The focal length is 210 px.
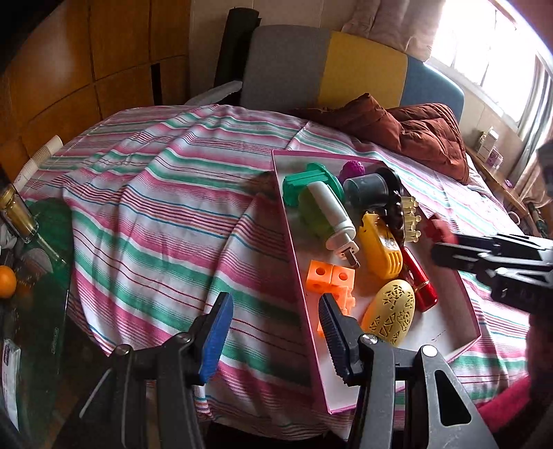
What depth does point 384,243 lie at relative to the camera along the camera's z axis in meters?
0.18

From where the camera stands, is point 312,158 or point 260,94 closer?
point 312,158

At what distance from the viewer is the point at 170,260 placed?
18.5 cm

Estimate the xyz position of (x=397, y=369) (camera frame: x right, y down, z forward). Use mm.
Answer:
(47, 49, 60)

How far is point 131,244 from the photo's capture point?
18.5 cm

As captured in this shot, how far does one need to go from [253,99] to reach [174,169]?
31.75 inches

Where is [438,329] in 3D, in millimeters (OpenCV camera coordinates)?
(169, 90, 157)

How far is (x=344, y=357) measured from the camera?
0.07m

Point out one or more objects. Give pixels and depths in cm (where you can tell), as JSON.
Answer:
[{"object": "orange", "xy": [7, 282]}, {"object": "striped cloth", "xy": [155, 214], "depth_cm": 22.1}, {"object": "brown quilted jacket", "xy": [425, 135], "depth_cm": 38.3}, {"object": "box", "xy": [446, 331], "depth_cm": 15.5}, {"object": "bottle", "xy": [13, 214]}, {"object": "red cylinder", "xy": [421, 286], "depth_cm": 16.5}]

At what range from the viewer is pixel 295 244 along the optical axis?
0.21 m

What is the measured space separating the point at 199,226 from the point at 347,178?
0.612 feet

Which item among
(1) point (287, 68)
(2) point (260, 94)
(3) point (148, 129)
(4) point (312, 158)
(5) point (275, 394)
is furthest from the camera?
(2) point (260, 94)

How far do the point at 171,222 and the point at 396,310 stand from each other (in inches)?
9.18

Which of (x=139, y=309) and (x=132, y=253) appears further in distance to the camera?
(x=132, y=253)

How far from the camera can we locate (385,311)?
13.9cm

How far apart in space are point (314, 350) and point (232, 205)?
17.7cm

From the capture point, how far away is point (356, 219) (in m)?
0.24

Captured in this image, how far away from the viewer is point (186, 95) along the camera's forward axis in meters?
1.03
